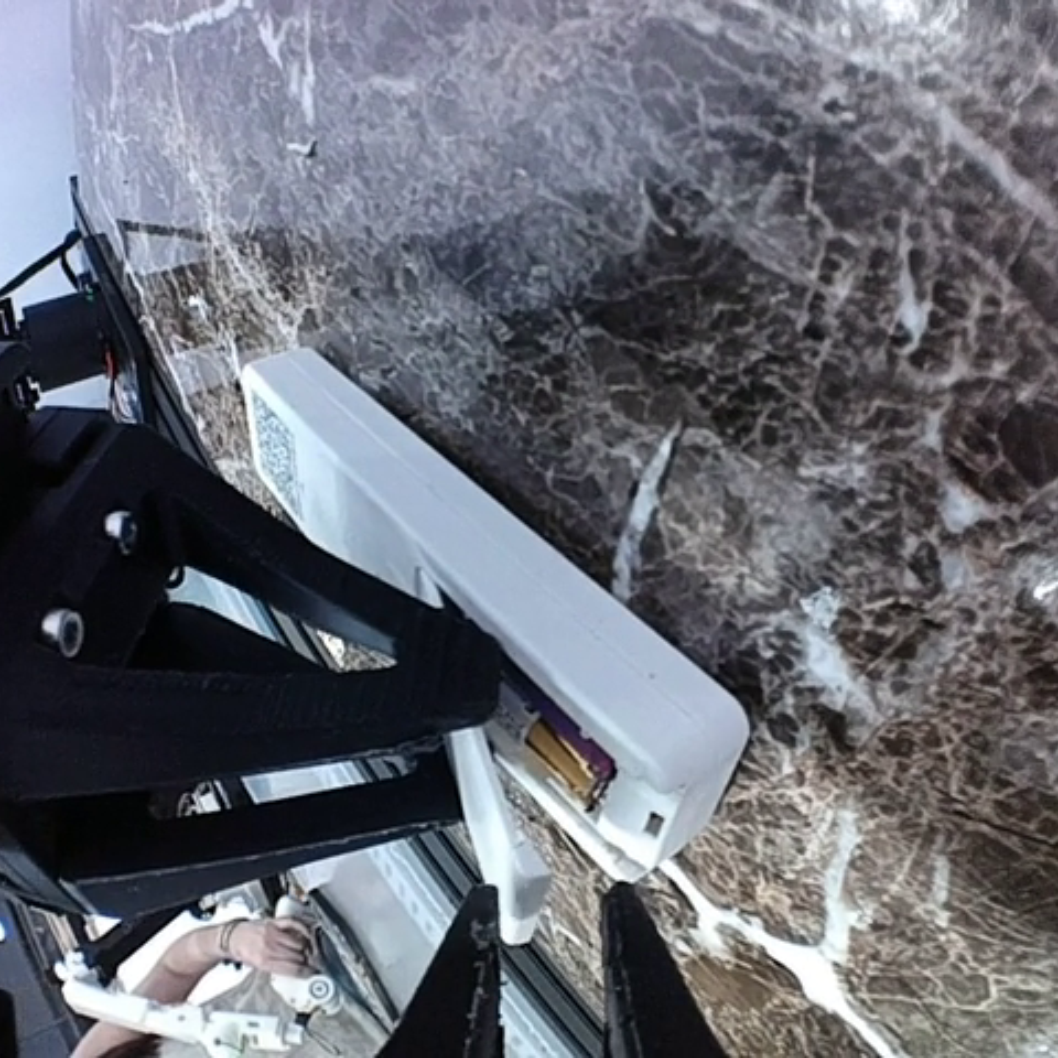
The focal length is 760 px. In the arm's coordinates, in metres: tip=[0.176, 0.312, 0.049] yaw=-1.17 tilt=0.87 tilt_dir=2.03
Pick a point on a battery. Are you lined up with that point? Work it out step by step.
Battery: at (565, 757)
Going straight down, the gripper lands at: (664, 831)
Gap right in the picture ≈ -0.019 m
Gap up in the picture ≈ 0.003 m
Picture right, in the arm's axes = (cos(yaw), sin(yaw)) = (cos(-1.17), sin(-1.17)) = (0.390, -0.921)
Picture up, in the arm's axes = (-sin(yaw), cos(yaw)) = (0.921, 0.390)
Move = gap right * picture right + gap up * picture up = -0.019 * (0.390, -0.921) + 0.003 * (0.921, 0.390) = (-0.005, 0.019) m
Goal = tip + move = (0.176, 0.312) + (-0.005, 0.019) = (0.171, 0.331) m
Distance to move = sqrt((-0.005)^2 + 0.019^2) = 0.01965 m
Lined up (within 0.02 m)? 0.01965 < 0.02, so yes
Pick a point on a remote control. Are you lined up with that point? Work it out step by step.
Remote control: at (481, 563)
Going straight down, the gripper lands at: (664, 831)
Gap right in the picture ≈ -0.046 m
Gap up in the picture ≈ 0.026 m
Picture right, in the arm's axes = (cos(yaw), sin(yaw)) = (cos(-1.17), sin(-1.17)) = (0.390, -0.921)
Picture up, in the arm's axes = (-sin(yaw), cos(yaw)) = (0.921, 0.390)
Move = gap right * picture right + gap up * picture up = -0.046 * (0.390, -0.921) + 0.026 * (0.921, 0.390) = (0.006, 0.053) m
Goal = tip + move = (0.176, 0.312) + (0.006, 0.053) = (0.182, 0.365) m
Distance to move = sqrt(0.006^2 + 0.053^2) = 0.053 m
Lined up (within 0.02 m)? 0.053 >= 0.02, so no
